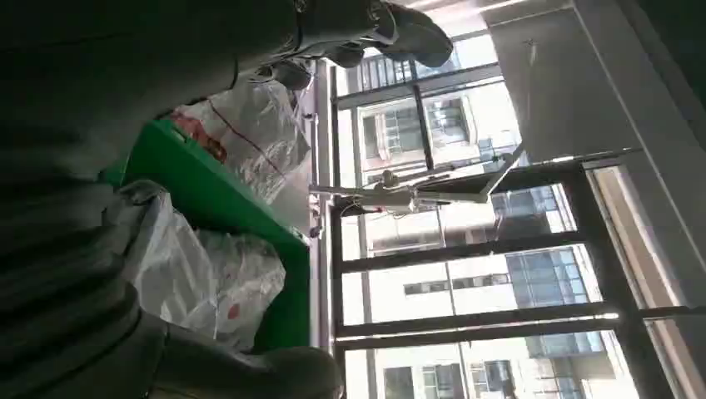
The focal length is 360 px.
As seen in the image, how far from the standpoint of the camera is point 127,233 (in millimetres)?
234

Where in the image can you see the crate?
[208, 191]

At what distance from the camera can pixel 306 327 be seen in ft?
1.846

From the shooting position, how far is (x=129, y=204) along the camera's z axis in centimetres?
24.0

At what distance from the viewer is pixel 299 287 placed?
0.586 metres

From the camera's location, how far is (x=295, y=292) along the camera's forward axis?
58.3 cm
